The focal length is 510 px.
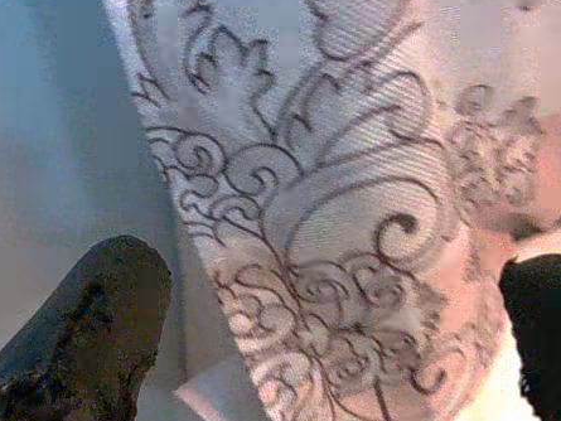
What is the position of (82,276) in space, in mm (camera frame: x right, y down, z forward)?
(-31, 10, 81)

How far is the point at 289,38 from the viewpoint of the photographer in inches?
5.54

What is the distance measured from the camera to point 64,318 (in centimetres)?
7.1

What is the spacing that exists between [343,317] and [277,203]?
4.8 centimetres

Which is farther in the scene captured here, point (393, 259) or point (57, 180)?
point (57, 180)

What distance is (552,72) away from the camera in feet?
0.87

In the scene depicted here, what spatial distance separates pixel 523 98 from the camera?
266mm

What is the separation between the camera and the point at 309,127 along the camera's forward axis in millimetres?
149

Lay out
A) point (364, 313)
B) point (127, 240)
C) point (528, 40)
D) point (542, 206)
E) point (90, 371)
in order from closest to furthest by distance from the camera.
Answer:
point (90, 371) → point (127, 240) → point (364, 313) → point (528, 40) → point (542, 206)

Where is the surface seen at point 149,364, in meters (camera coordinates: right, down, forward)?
(-0.023, 0.027, 0.089)

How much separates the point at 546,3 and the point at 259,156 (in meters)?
0.17

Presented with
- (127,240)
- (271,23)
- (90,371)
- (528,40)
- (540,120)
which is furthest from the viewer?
(540,120)

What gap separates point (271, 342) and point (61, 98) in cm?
23.2

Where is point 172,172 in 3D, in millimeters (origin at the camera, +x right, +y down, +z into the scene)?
(-33, -12, 158)

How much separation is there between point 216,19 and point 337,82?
0.122 ft

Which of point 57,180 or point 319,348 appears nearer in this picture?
point 319,348

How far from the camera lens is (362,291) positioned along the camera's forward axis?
0.17 metres

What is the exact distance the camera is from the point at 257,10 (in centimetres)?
13.9

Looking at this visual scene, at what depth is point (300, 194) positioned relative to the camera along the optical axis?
0.16m

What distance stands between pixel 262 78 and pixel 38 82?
0.727 feet

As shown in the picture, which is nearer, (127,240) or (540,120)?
(127,240)

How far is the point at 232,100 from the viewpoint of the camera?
14.8 cm
